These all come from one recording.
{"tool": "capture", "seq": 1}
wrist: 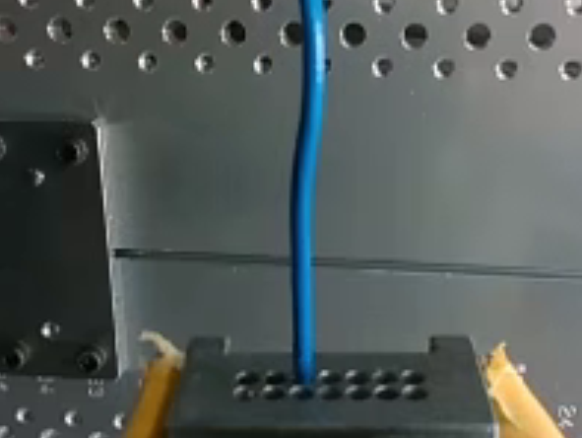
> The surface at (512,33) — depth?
About 28.5 centimeters.
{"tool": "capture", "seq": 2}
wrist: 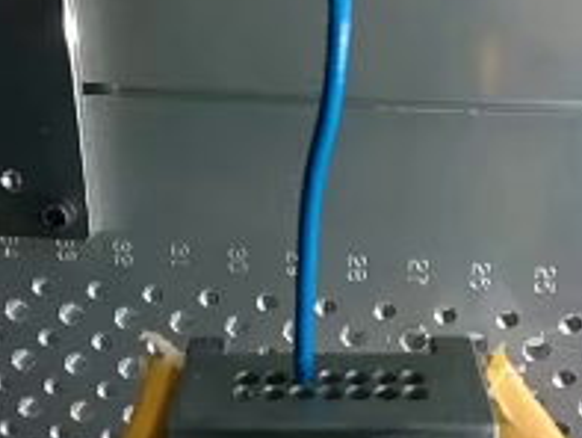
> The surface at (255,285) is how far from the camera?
About 29.8 centimeters.
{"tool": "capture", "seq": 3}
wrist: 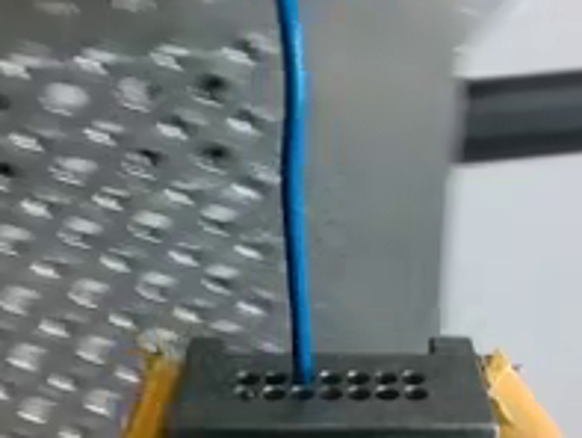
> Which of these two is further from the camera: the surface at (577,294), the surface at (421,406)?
The surface at (577,294).
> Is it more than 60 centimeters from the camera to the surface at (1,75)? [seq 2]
No.
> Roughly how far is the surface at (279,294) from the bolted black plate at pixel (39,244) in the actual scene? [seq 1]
About 9.0 centimeters.
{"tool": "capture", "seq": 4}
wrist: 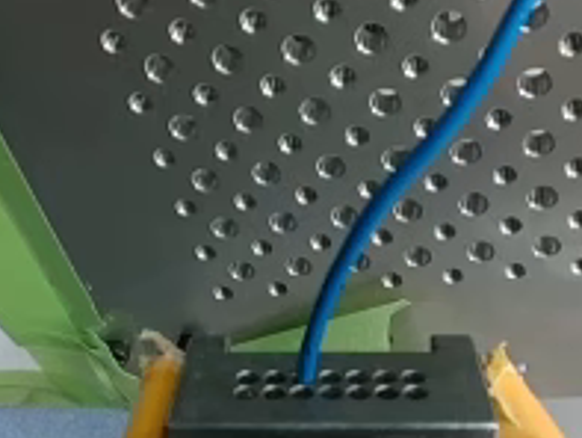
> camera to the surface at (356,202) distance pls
About 27.7 centimeters.
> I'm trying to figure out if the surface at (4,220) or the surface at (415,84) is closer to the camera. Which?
The surface at (415,84).
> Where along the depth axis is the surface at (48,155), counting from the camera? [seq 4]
About 28.2 centimeters.
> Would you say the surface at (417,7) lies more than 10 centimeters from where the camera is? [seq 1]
Yes.
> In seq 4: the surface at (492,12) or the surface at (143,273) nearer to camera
The surface at (492,12).
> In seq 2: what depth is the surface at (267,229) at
About 29.0 centimeters.
